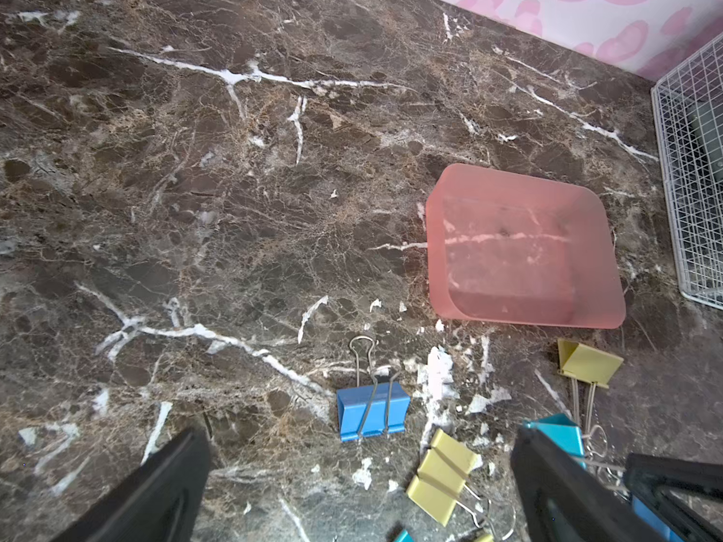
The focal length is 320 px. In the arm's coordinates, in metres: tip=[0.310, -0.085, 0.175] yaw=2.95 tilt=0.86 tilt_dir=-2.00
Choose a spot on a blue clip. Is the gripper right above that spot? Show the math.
Blue clip: at (372, 407)
Spot straight below the gripper: (303, 413)
Error right in the image ≈ 0.047 m
Error up in the image ≈ 0.004 m
Image right, in the arm's axes = (cos(yaw), sin(yaw)) = (cos(2.95), sin(2.95)) = (-0.982, 0.190)
Image up, in the arm's axes = (-sin(yaw), cos(yaw)) = (-0.190, -0.982)
Move = error right × image right + error up × image up = 0.047 × (-0.982, 0.190) + 0.004 × (-0.190, -0.982) = (-0.047, 0.005) m
Goal = tip + move = (0.310, -0.085) + (-0.047, 0.005) = (0.263, -0.080) m
Distance to move = √((-0.047)² + 0.005²) = 0.047 m
Lined up (within 0.02 m)? 0.047 ≥ 0.02, so no
